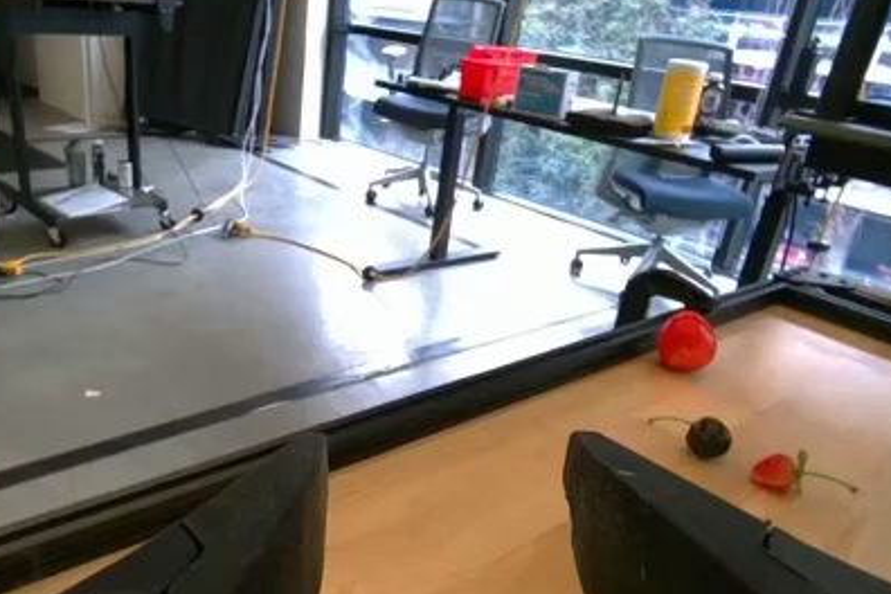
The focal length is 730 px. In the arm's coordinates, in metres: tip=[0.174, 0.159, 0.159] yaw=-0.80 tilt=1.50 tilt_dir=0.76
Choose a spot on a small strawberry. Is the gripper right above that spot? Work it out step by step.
Small strawberry: pixel (779, 473)
Spot straight below the gripper: below the image
Error right in the image ≈ 0.251 m
Error up in the image ≈ 0.271 m
Image right, in the arm's axes = (cos(yaw), sin(yaw)) = (cos(-0.80), sin(-0.80)) = (0.697, -0.717)
Image up, in the arm's axes = (-sin(yaw), cos(yaw)) = (0.717, 0.697)
Move = error right · image right + error up · image up = 0.251 · (0.697, -0.717) + 0.271 · (0.717, 0.697) = (0.369, 0.009) m
New position = tip + move = (0.174, 0.159) + (0.369, 0.009) = (0.543, 0.168) m
Distance to move = √(0.369² + 0.009²) = 0.369 m
Lined up (within 0.02 m)? 0.369 ≥ 0.02, so no
